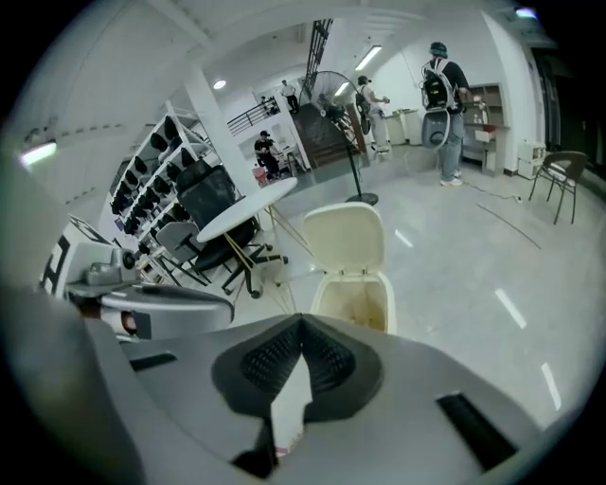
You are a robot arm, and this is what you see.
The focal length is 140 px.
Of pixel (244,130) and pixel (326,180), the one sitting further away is pixel (244,130).
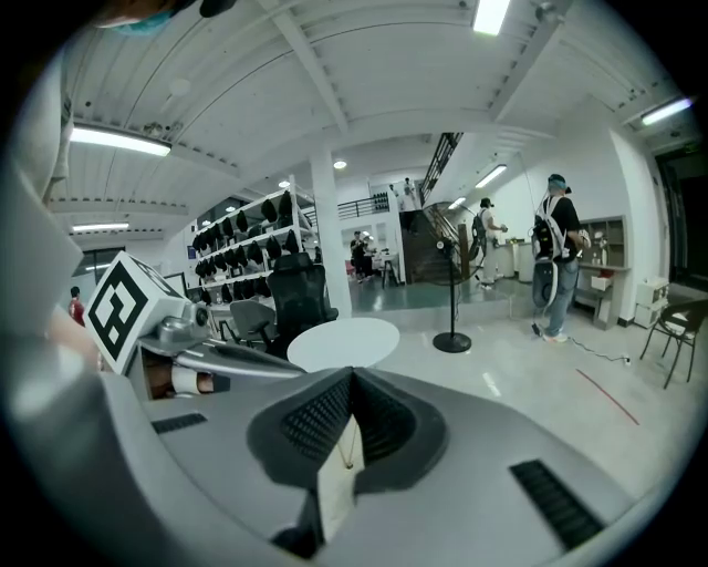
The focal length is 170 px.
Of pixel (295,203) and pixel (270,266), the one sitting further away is pixel (270,266).
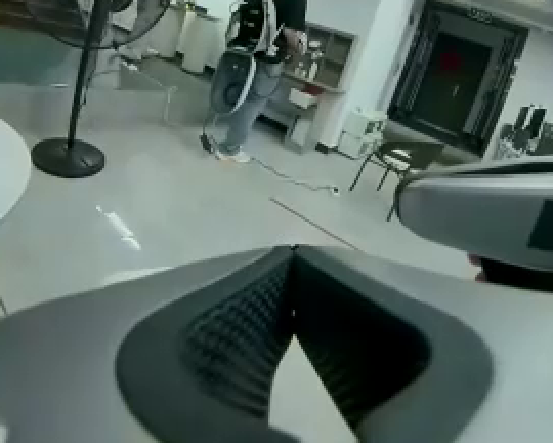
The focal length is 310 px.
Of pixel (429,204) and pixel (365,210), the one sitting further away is pixel (365,210).
